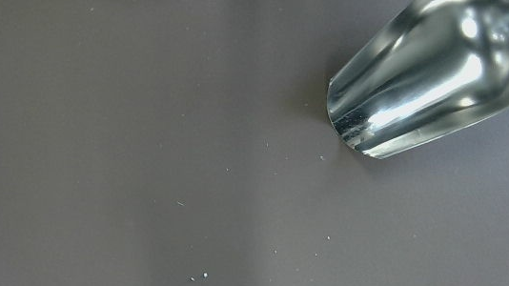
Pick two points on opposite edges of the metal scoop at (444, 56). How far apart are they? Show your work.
Actual size ≈ 9.5 cm
Endpoints: (412, 3), (482, 120)
Size in the image = √((482 - 412)² + (120 - 3)²) = 136 px
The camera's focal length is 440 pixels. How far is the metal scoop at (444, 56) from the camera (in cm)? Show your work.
Depth = focal length · actual size / size in the image = 440 · 9.5 / 136 = 30.7 cm
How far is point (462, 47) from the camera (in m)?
0.31
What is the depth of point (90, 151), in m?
0.36
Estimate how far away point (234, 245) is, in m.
0.35
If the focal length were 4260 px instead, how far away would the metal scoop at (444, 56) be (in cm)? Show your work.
Depth = focal length · actual size / size in the image = 4260 · 9.5 / 136 = 297.6 cm
